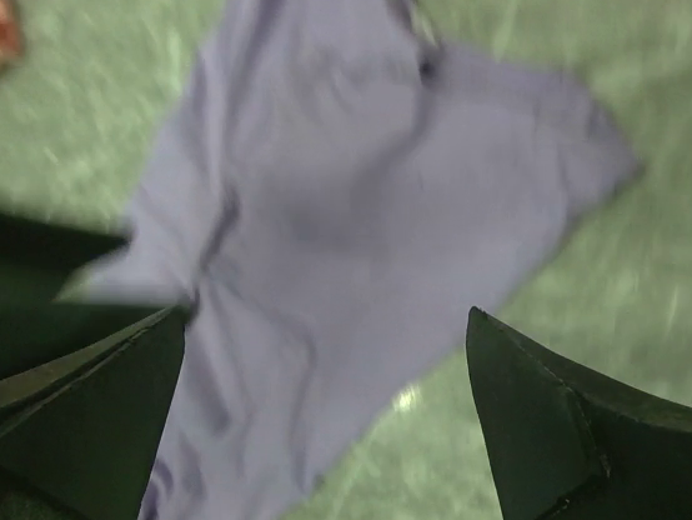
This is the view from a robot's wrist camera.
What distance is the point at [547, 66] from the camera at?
That's 307mm.

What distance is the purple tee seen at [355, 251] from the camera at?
That's 351mm.

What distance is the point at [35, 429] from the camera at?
That's 77mm.

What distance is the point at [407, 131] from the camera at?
That's 339mm.

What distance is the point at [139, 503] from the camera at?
That's 118mm.

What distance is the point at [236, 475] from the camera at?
That's 391mm.

